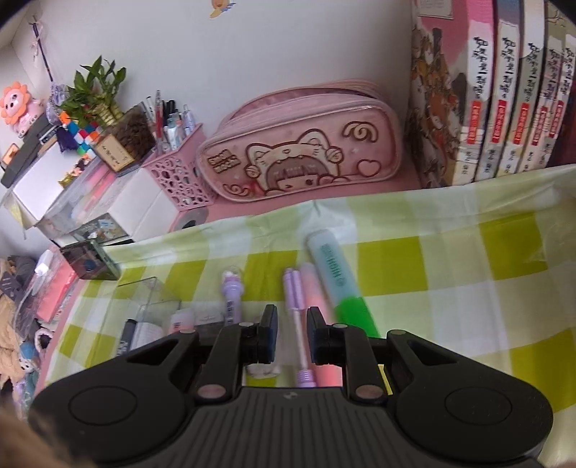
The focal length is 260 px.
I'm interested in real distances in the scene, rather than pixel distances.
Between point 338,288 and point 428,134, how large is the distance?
0.165 m

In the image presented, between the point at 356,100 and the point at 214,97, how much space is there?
0.641 ft

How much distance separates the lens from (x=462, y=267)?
0.180 metres

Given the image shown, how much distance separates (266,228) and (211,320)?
0.108m

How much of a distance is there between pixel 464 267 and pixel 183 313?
0.825ft

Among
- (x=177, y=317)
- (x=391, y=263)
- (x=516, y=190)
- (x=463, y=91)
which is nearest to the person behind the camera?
(x=463, y=91)

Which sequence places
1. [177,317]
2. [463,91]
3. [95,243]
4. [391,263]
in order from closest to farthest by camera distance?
[463,91], [391,263], [177,317], [95,243]

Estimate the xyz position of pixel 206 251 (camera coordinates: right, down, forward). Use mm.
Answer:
(-97, 1, 303)

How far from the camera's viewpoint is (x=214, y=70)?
273 millimetres

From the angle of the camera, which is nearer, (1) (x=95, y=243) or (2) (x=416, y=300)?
(2) (x=416, y=300)

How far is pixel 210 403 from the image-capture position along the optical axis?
0.053 metres

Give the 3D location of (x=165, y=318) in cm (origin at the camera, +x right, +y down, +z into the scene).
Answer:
(-13.3, 7.3, 26.0)

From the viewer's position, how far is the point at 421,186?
250 millimetres

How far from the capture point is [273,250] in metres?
0.266

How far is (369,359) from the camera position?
7.1cm

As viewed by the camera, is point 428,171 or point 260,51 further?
point 260,51

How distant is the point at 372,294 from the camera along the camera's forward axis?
0.198m

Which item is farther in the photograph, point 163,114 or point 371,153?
point 163,114

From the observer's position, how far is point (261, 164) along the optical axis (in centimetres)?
27.5

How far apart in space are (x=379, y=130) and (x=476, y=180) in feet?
0.355

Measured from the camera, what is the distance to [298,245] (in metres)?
0.259

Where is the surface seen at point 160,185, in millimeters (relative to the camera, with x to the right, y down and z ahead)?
(-188, -94, 352)

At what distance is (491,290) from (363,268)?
4.27 inches
